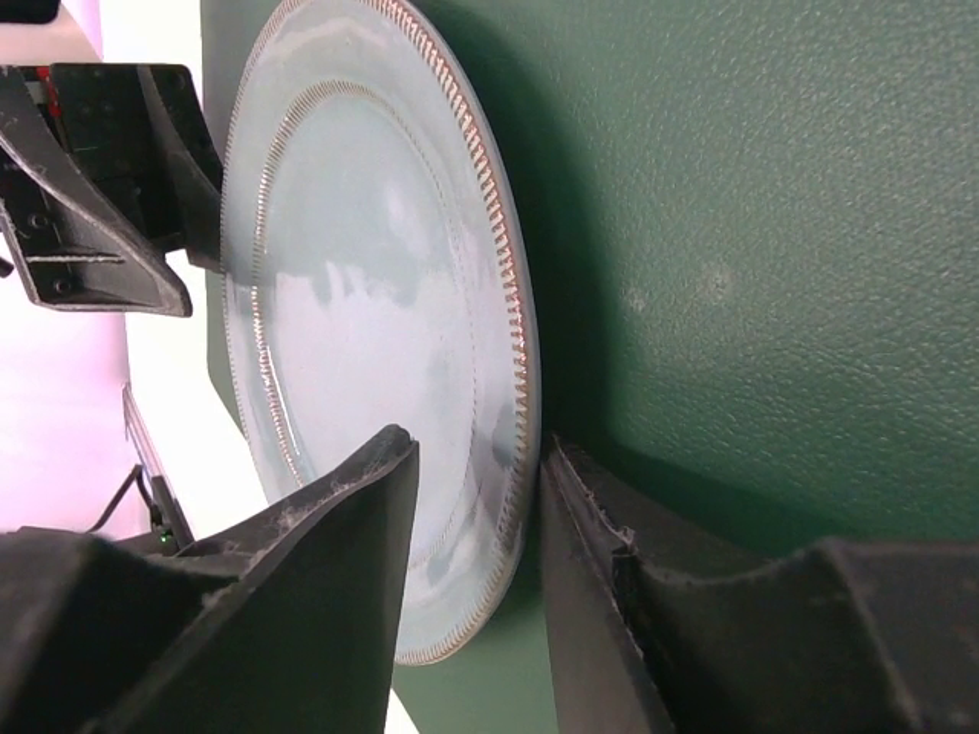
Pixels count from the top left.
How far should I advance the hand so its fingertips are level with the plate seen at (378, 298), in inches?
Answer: Roughly 2.4 in.
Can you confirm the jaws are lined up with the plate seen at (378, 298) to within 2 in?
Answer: yes
